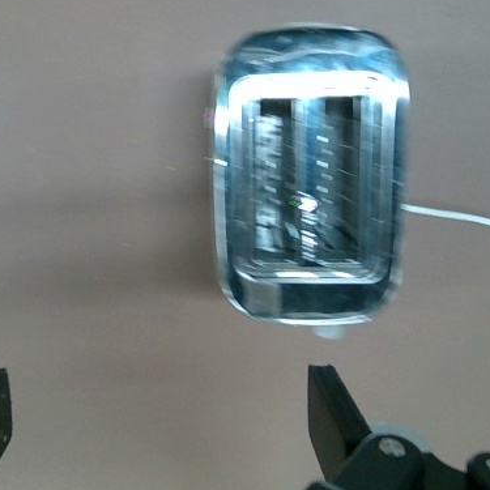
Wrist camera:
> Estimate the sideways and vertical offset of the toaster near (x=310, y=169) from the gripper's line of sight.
0.112 m to the right / 0.048 m up
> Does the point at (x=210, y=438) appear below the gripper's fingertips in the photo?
yep
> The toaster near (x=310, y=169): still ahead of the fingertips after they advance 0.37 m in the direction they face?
nope
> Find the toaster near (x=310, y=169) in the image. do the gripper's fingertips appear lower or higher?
lower
